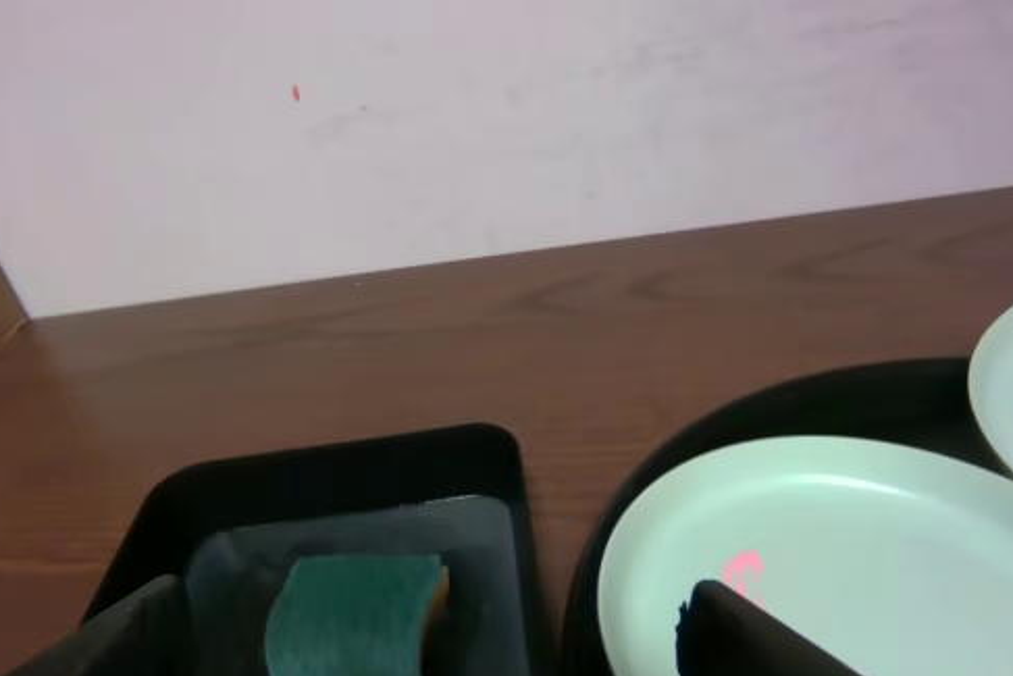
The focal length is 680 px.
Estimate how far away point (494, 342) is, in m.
0.48
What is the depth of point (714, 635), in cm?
8.6
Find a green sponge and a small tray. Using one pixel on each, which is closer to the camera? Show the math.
Green sponge: pixel (356, 604), depth ≈ 26.7 cm
Small tray: pixel (897, 402), depth ≈ 33.4 cm
Depths: 26.7 < 33.4
Closer to the camera: green sponge
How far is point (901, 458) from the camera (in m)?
0.29
